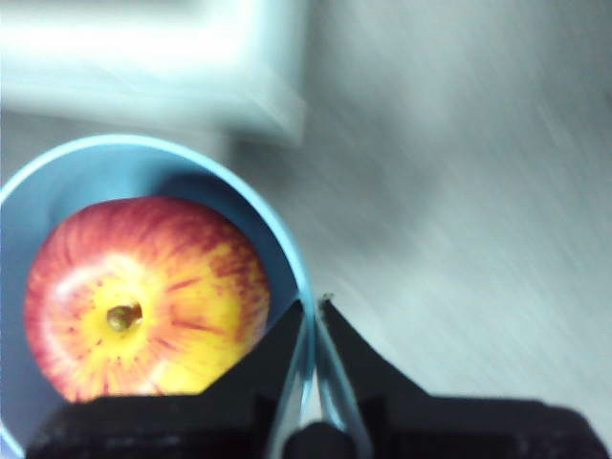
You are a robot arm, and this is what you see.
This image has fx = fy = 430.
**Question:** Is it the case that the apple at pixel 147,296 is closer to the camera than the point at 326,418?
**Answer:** no

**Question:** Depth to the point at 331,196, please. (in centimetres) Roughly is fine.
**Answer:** The depth is 22 centimetres.

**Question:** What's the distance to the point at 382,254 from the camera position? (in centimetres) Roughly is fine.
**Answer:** Somewhere near 22 centimetres.

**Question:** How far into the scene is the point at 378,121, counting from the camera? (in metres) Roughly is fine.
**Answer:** 0.21 metres or so.

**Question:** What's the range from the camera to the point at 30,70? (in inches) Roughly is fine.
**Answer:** Looks like 9 inches.

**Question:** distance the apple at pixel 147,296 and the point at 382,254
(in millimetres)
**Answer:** About 123 millimetres, straight-line.

